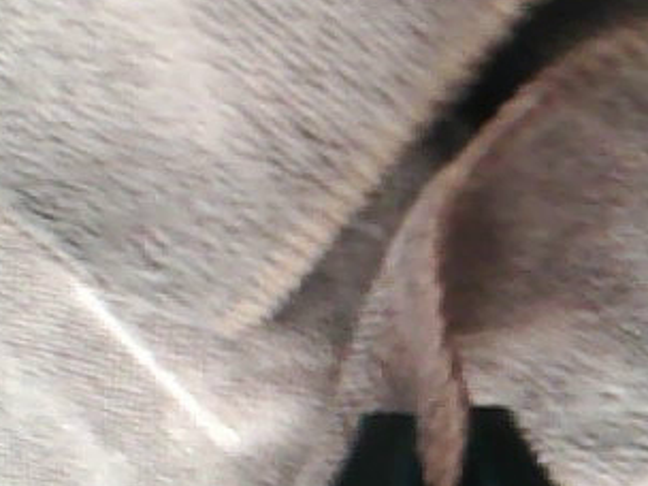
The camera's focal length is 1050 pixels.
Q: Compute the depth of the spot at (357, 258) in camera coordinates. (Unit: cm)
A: 14.1 cm
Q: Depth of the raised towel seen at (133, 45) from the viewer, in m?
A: 0.124 m
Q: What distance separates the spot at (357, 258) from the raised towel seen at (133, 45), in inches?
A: 1.6 in
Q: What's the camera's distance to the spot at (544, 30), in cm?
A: 11.8 cm
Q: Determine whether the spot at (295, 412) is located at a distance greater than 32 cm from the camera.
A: no
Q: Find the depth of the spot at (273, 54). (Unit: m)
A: 0.116 m
